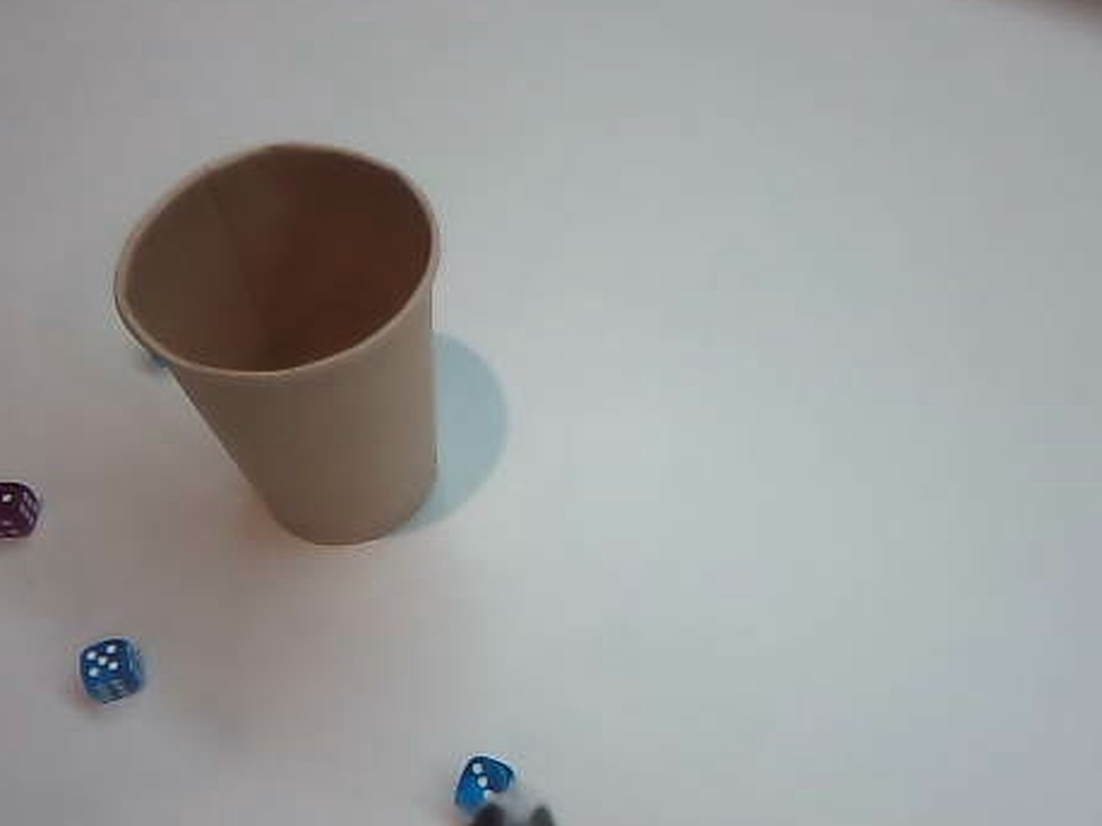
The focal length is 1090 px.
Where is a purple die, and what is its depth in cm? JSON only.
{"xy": [8, 507], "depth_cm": 30.9}
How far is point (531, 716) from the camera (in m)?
0.29
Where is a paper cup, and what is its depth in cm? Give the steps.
Position in the image: (274, 277)
Endpoints: (205, 171), (433, 465)
Span in the image = √((433 − 205)² + (465 − 171)²) = 372 px
Real span ≈ 10.0 cm
Depth = focal length × real span / span in the image = 1090 × 10.0 / 372 = 29.3 cm
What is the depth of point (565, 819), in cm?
27.2
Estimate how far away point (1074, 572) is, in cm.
31.7
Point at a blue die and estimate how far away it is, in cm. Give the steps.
Position in the image: (109, 663)
Endpoints: (105, 639), (117, 700)
Span in the image = √((117 − 105)² + (700 − 639)²) = 62 px
Real span ≈ 1.6 cm
Depth = focal length × real span / span in the image = 1090 × 1.6 / 62 = 28.1 cm
